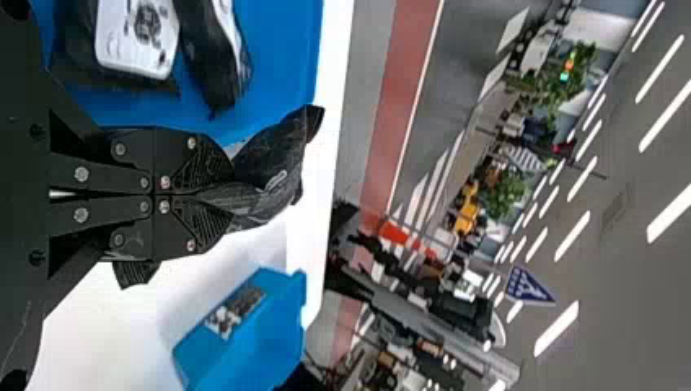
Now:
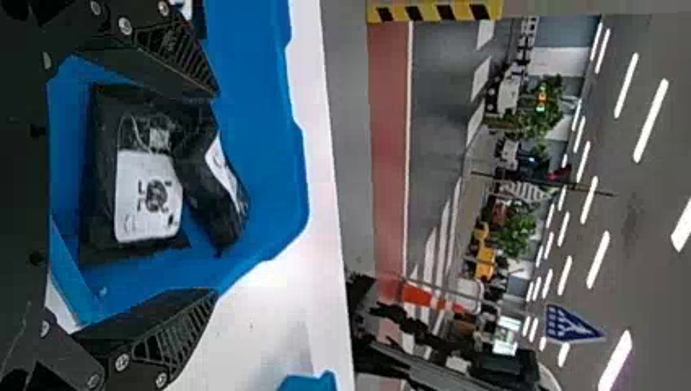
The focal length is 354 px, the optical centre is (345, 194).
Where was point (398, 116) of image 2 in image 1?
[418, 50]
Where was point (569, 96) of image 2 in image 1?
[597, 70]
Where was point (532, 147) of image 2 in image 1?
[543, 115]
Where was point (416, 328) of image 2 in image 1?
[389, 260]
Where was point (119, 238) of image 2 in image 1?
[101, 59]
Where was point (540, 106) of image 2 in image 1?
[564, 74]
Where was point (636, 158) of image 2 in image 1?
[641, 148]
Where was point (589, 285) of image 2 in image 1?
[556, 258]
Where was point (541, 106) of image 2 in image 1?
[566, 74]
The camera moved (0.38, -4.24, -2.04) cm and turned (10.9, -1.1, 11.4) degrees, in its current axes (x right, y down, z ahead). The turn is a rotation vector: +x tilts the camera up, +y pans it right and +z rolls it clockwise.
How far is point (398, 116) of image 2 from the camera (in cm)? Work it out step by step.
Match in image 1: (418, 50)
Lens distortion: small
With the camera's turn undone = (418, 50) rotated by (-10.9, 1.1, -11.4) degrees = (399, 112)
Shift in y = 112 − 116 = -4 px, too small to triangulate
Depth by eye ≈ 331.0 cm
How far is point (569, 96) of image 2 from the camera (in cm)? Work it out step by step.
Match in image 1: (597, 70)
Lens distortion: small
With the camera's turn undone = (597, 70) rotated by (-10.9, 1.1, -11.4) degrees = (570, 95)
Shift in x = 570 − 569 = 1 px, too small to triangulate
Depth by eye ≈ 1032.1 cm
